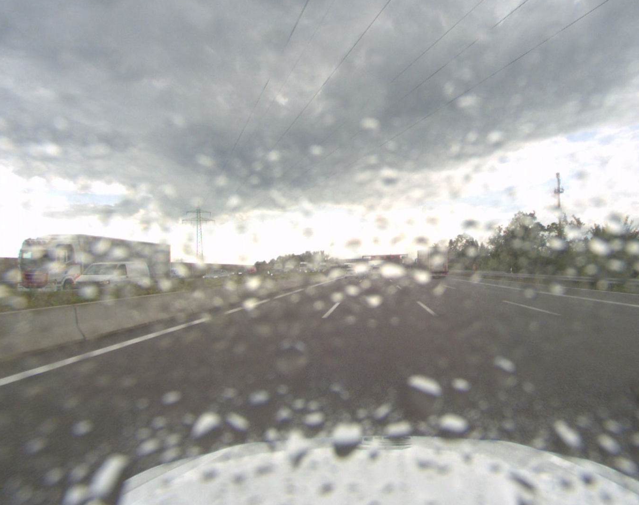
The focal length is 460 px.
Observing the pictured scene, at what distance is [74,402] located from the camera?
18.6ft

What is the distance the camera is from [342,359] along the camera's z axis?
24.2ft

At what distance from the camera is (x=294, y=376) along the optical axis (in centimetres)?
641

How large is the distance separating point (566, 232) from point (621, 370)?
67.3 metres

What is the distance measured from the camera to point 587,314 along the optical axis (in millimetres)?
13065

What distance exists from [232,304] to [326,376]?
47.8 feet

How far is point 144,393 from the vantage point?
592cm

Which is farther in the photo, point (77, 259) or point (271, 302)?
point (77, 259)

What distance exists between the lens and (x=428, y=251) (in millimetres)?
54781

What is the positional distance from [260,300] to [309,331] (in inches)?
451

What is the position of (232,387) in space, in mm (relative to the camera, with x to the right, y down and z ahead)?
(-1091, 1724, 6013)

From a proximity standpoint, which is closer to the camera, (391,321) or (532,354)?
(532,354)

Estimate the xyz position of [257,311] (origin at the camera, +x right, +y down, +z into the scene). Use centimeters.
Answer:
(-211, 212, 1663)

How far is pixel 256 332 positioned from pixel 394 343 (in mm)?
3687

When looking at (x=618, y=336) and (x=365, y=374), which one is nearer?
(x=365, y=374)

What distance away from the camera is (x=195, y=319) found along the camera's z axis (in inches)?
579

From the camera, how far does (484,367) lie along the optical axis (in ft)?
21.4

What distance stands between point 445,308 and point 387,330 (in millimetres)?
5885

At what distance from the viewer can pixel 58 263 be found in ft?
103

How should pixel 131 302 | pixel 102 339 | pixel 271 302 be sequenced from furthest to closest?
pixel 271 302 → pixel 131 302 → pixel 102 339

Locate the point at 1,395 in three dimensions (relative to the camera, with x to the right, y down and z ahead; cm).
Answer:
(-392, 177, 612)

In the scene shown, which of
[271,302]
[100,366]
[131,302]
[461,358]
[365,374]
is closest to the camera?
[365,374]

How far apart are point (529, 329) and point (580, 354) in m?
3.10
